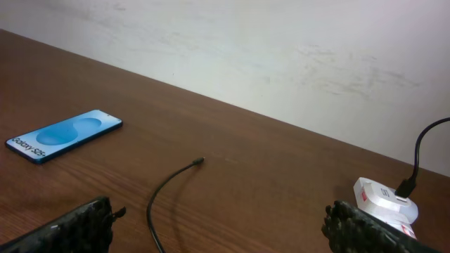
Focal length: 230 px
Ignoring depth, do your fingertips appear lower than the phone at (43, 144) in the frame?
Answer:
Yes
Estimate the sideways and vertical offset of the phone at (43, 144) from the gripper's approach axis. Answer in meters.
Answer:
0.274 meters left, 0.097 meters down
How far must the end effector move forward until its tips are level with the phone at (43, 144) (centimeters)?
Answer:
Approximately 22.6 centimeters
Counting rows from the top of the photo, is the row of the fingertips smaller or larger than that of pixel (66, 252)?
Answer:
Smaller
